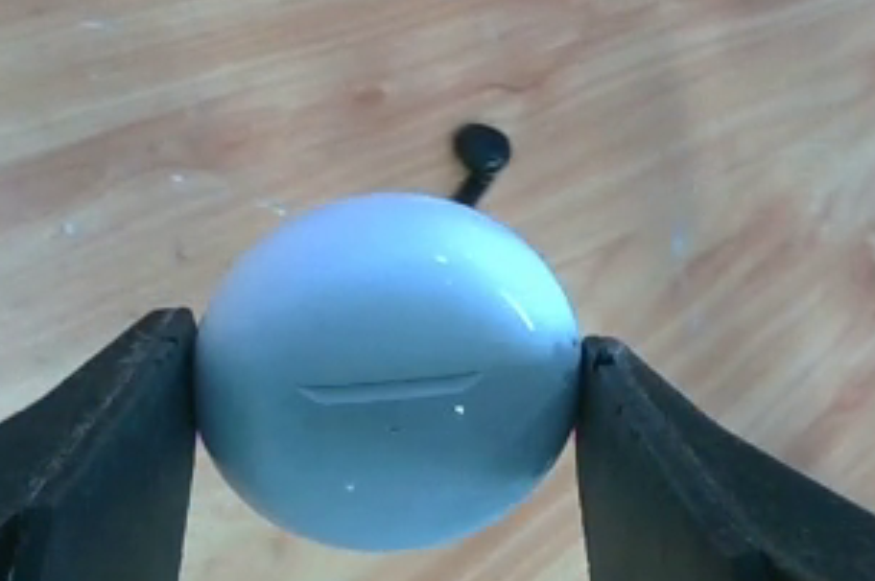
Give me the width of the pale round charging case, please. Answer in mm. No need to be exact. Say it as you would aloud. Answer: forty-six millimetres
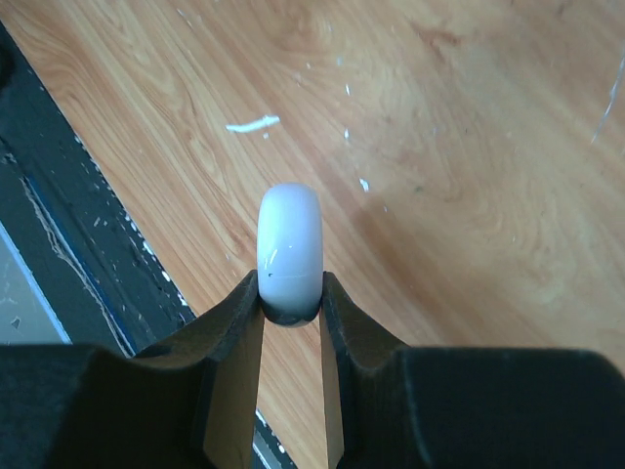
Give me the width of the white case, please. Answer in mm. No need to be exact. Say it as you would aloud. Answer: twenty millimetres
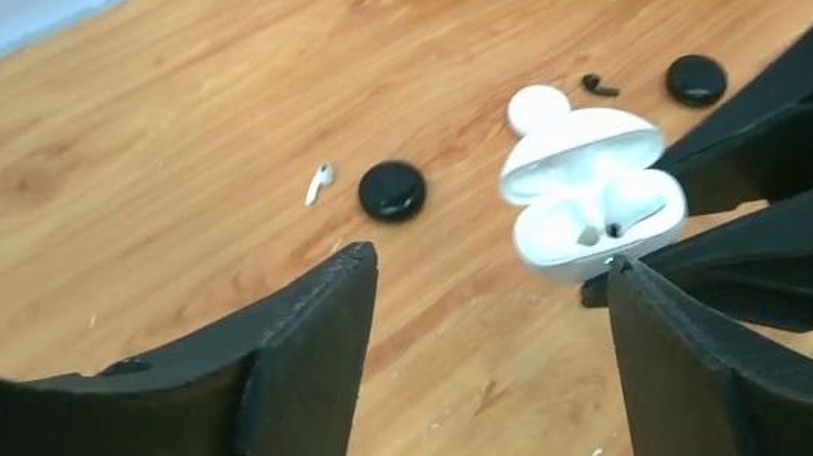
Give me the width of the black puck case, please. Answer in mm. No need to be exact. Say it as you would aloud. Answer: forty-nine millimetres
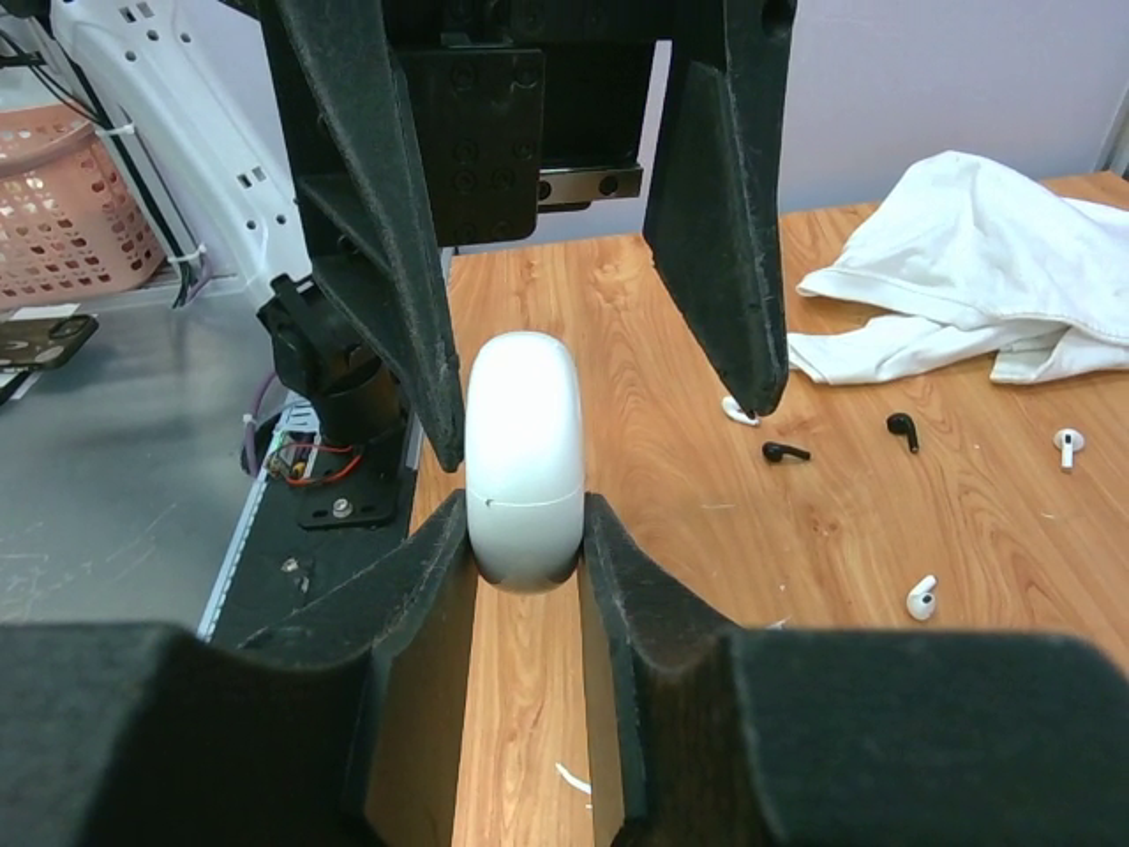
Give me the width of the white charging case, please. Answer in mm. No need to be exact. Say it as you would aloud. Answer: twenty millimetres
